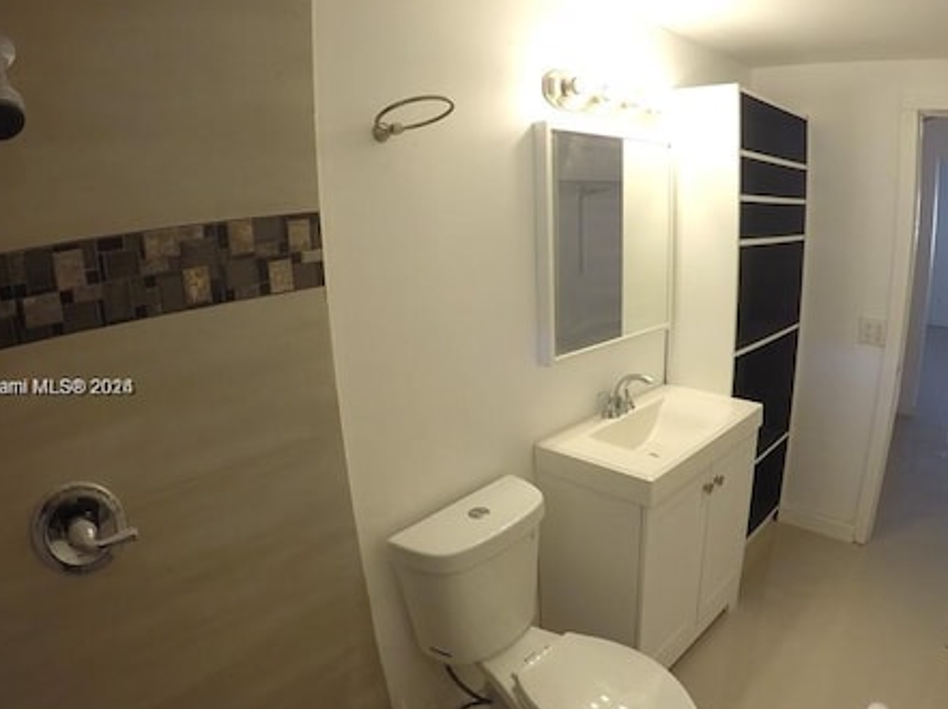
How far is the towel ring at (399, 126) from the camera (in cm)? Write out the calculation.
Edges: (371, 130), (454, 100)
Physical size ≈ 20.8 cm
Size in the image = √((454 − 371)² + (130 − 100)²) = 88 px
Focal length ≈ 620 px
Depth = focal length × physical size ÷ size in the image = 620 × 20.8 ÷ 88 = 146.5 cm
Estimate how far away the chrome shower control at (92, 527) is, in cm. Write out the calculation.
Edges: (39, 554), (117, 497)
Physical size ≈ 18.0 cm
Size in the image = √((117 − 39)² + (554 − 497)²) = 97 px
Depth = focal length × physical size ÷ size in the image = 620 × 18.0 ÷ 97 = 115.1 cm
